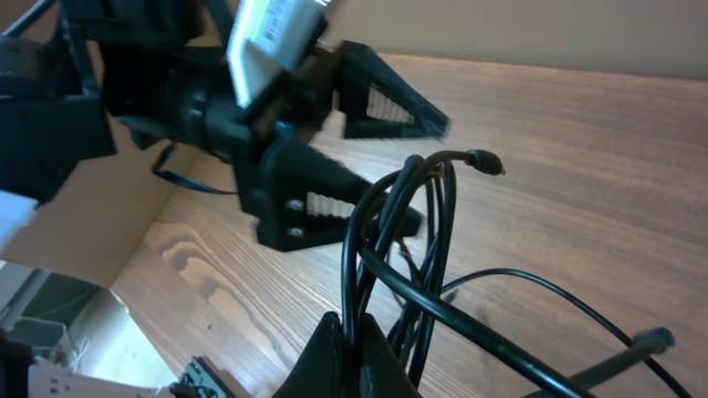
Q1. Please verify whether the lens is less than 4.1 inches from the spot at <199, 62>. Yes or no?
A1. No.

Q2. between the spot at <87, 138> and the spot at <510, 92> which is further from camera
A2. The spot at <510, 92>.

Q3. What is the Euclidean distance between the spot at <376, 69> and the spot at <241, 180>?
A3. 4.3 inches.

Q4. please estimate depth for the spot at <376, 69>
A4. 8.8 inches.

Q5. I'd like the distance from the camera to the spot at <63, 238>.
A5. 31.4 inches.

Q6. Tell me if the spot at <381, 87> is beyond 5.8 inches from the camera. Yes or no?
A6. Yes.

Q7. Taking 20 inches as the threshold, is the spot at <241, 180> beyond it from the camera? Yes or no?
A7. No.

